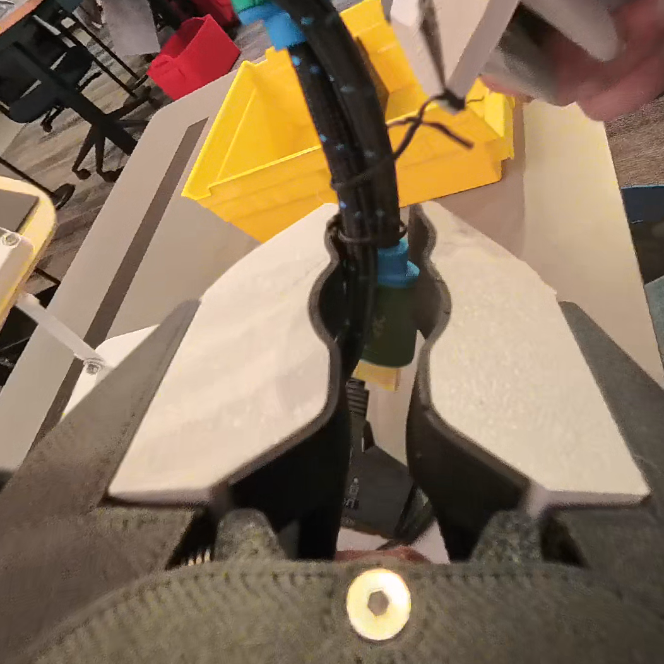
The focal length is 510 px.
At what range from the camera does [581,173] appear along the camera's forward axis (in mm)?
358

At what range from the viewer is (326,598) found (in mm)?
55

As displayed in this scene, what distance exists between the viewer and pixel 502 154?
36.8cm

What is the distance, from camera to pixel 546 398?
0.074 metres

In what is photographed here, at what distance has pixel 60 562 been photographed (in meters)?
0.064

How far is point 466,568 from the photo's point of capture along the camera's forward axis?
0.181 ft

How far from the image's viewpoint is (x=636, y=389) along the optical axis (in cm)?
7.4

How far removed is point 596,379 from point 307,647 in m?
0.053

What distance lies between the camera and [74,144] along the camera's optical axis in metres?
3.737

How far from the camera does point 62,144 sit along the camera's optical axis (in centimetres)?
396.0

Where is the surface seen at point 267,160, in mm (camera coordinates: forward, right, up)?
(570, -70, 203)

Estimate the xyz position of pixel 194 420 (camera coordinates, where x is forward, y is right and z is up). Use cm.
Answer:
(7.7, -1.9, -1.1)

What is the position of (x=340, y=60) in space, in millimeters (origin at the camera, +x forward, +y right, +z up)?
(75, 2, 44)
